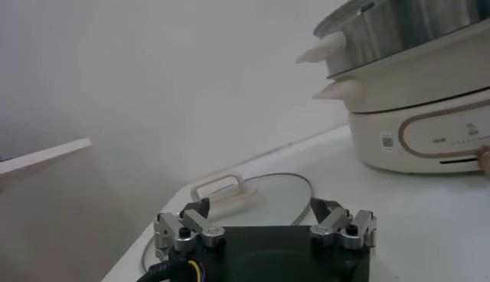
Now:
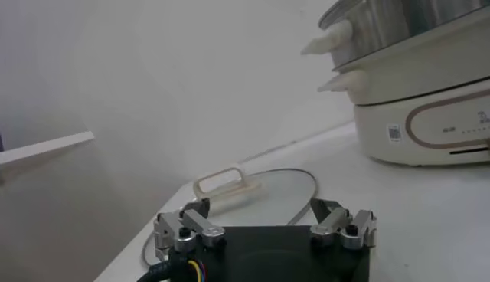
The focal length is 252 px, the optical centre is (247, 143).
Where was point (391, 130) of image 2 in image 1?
[384, 139]
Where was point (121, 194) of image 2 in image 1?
[119, 197]
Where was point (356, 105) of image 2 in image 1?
[351, 112]
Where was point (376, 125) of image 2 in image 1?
[370, 133]
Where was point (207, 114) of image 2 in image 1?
[203, 117]
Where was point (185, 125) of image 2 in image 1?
[182, 128]
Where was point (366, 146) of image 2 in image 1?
[360, 153]
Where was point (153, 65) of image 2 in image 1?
[149, 69]
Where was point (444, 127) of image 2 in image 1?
[435, 138]
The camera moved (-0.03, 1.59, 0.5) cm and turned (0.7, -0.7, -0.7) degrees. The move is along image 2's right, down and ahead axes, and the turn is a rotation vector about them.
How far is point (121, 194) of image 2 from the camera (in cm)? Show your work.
Same point in image 1: (119, 197)
Lens distortion: small
Corrected for the turn = (119, 197) rotated by (-0.7, 0.7, 0.7) degrees = (122, 198)
Shift in y = 198 - 194 = 4 px, too small to triangulate
Estimated depth ≈ 79.4 cm
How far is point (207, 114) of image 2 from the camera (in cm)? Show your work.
Same point in image 1: (203, 117)
Lens distortion: small
Corrected for the turn = (203, 117) rotated by (-0.7, 0.7, 0.7) degrees = (207, 120)
Shift in y = 120 - 114 = 6 px, too small to triangulate
Estimated depth ≈ 72.8 cm
